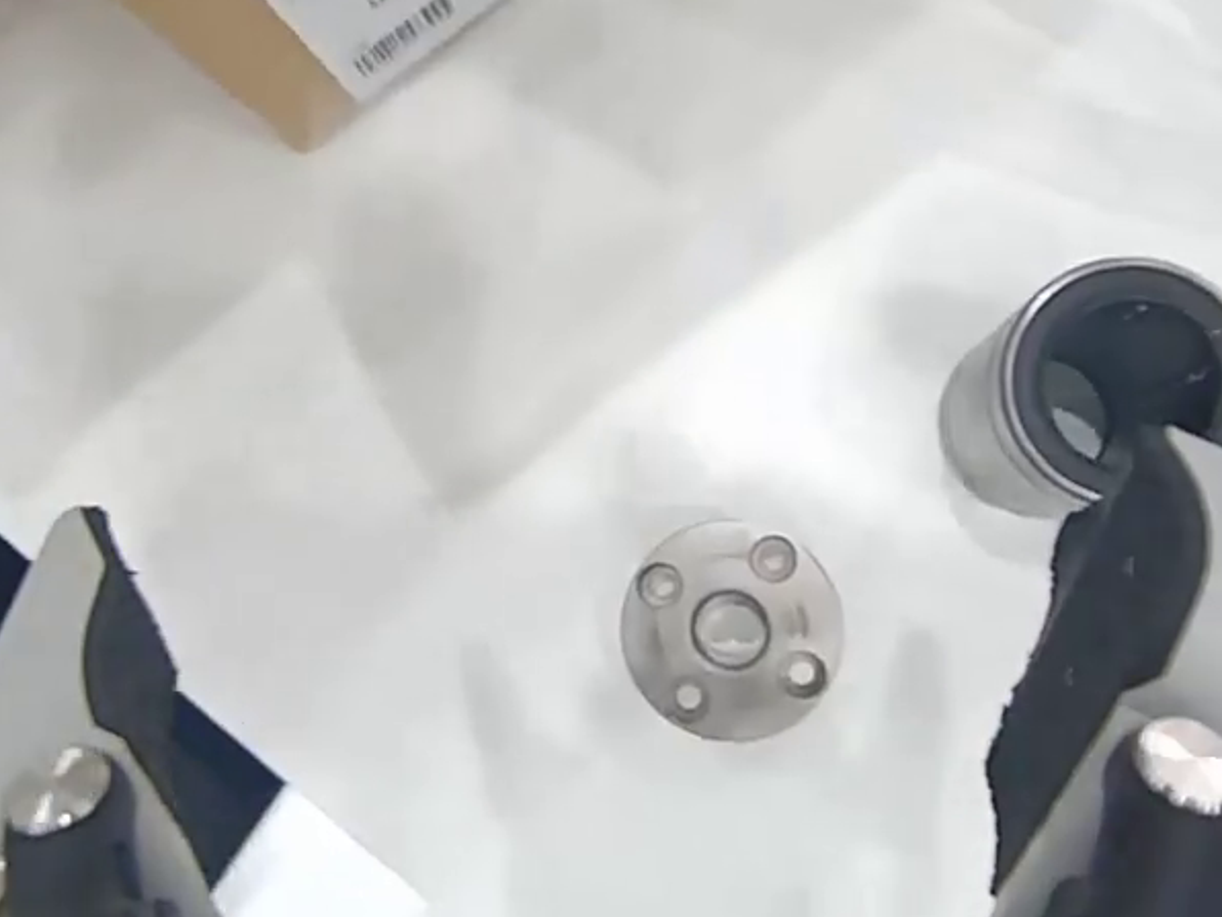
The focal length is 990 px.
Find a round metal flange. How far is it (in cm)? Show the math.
Position in the image: (726, 610)
Edge pixels: (622, 631), (841, 631)
Apparent size = 841 - 622 = 219 px
Actual size ≈ 5.8 cm
Depth = focal length * actual size / apparent size = 990 * 5.8 / 219 = 26.2 cm
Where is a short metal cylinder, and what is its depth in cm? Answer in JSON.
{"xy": [1120, 347], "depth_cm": 21.7}
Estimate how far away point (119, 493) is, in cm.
30.3
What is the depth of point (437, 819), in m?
0.283
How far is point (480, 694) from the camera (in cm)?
28.3
